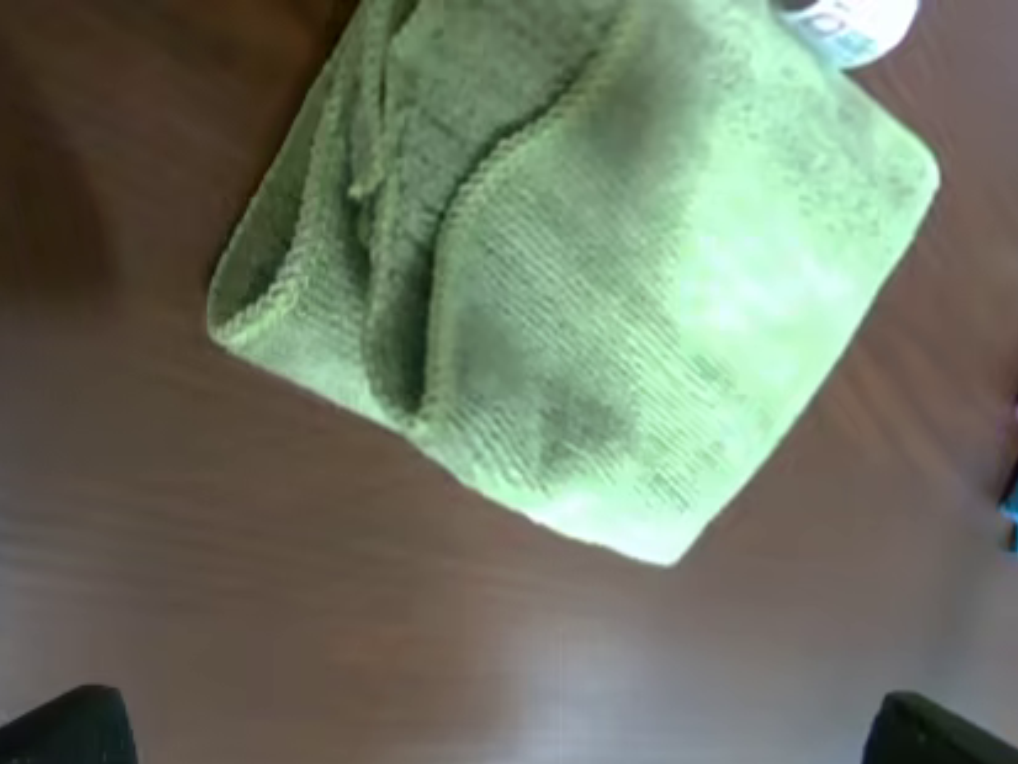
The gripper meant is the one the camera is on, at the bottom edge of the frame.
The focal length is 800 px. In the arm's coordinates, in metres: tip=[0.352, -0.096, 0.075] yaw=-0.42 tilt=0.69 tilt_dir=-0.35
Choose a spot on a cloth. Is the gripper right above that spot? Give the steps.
Cloth: at (573, 235)
Spot straight below the gripper: (202, 474)
Offset right in the image ≈ 0.061 m
Offset up in the image ≈ 0.045 m
Image right, in the arm's axes = (cos(yaw), sin(yaw)) = (cos(-0.42), sin(-0.42)) = (0.913, -0.408)
Image up, in the arm's axes = (-sin(yaw), cos(yaw)) = (0.408, 0.913)
Move = offset right × image right + offset up × image up = 0.061 × (0.913, -0.408) + 0.045 × (0.408, 0.913) = (0.074, 0.016) m
New position = tip + move = (0.352, -0.096) + (0.074, 0.016) = (0.426, -0.080) m
Length of the move = √(0.074² + 0.016²) = 0.076 m
Lined up (within 0.02 m)? 0.076 ≥ 0.02, so no
